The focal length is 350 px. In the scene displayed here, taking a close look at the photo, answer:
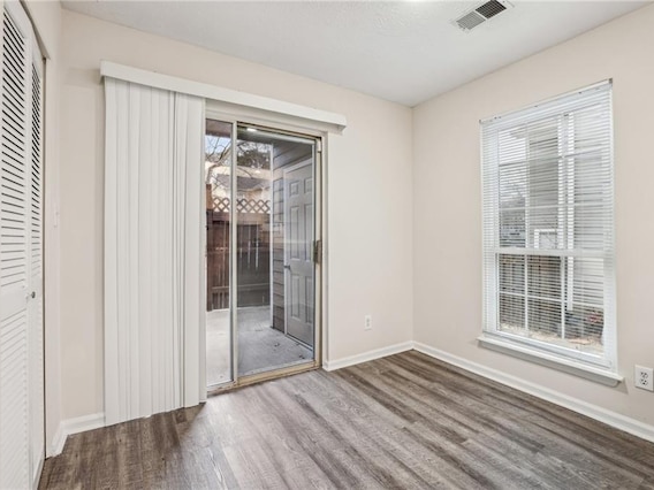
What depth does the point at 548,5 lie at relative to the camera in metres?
2.01

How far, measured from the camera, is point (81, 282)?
2158 millimetres

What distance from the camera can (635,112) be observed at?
2050 millimetres

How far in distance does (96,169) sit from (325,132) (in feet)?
5.84

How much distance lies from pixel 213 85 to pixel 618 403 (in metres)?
3.44

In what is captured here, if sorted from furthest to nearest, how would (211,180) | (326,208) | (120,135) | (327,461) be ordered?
(326,208) → (211,180) → (120,135) → (327,461)

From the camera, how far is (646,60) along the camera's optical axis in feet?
6.57

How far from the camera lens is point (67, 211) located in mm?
2122

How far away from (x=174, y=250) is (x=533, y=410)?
8.88ft

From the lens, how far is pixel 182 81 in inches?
93.2

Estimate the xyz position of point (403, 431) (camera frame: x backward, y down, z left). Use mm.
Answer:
(-2126, 1158, -476)

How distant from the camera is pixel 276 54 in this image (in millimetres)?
2605

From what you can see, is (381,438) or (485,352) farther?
(485,352)

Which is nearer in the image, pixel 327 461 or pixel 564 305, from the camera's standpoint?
pixel 327 461

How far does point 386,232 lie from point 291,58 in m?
1.78

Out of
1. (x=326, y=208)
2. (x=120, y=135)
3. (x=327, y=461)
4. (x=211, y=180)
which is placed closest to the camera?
(x=327, y=461)

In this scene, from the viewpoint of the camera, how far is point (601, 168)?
2.21 meters

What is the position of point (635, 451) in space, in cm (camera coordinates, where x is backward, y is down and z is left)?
(-188, 116, -172)

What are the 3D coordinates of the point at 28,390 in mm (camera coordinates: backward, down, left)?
(-1526, 628, 1285)

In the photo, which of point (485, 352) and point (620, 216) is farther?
point (485, 352)

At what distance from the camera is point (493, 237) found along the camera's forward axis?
2890mm

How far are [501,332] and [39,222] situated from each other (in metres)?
3.20

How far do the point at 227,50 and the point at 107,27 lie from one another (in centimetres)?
74
